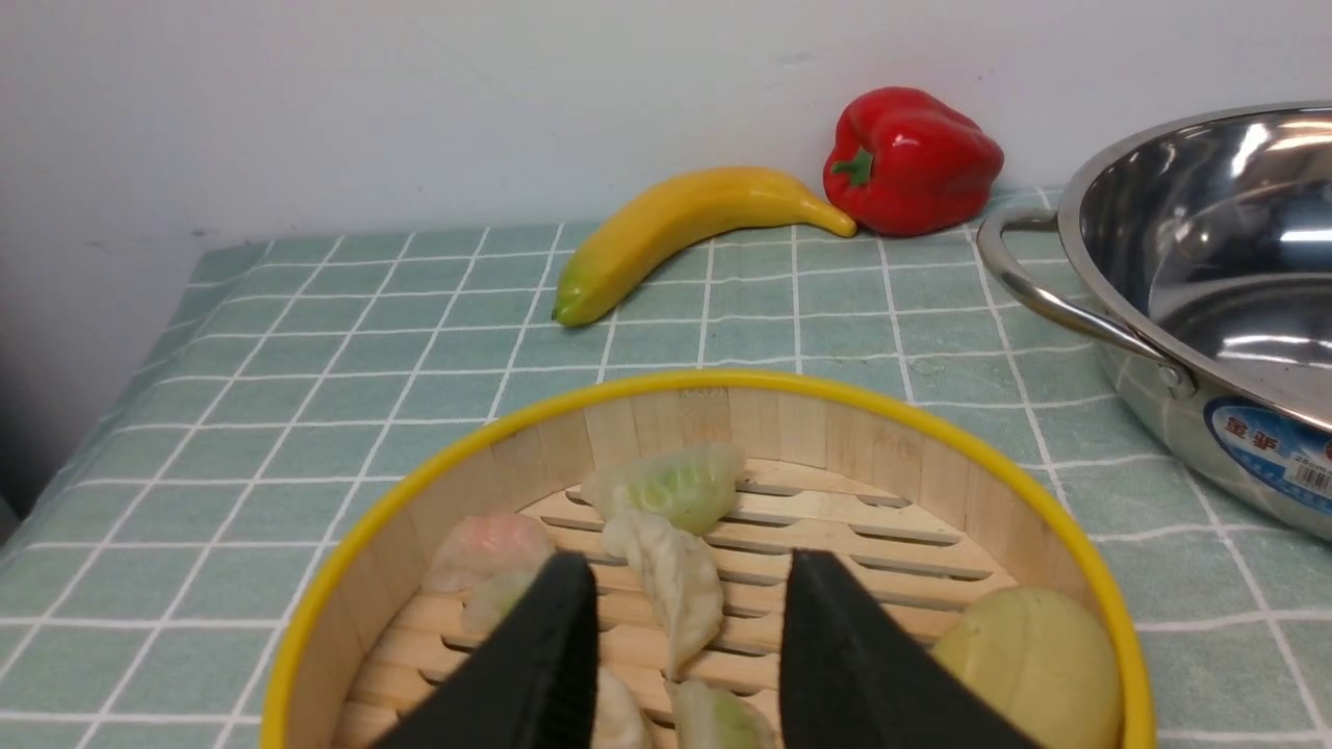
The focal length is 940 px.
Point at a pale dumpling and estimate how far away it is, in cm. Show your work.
Position in the image: (668, 554)
Edge pixels: (646, 596), (713, 563)
Size in pixels = sqrt((713 - 646)^2 + (596 - 563)^2) = 75 px
Physical size ≈ 2.3 cm
Depth = focal length * physical size / size in pixels = 940 * 2.3 / 75 = 28.8 cm
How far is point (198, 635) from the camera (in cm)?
31.7
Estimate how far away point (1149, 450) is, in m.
0.34
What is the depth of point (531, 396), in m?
0.41
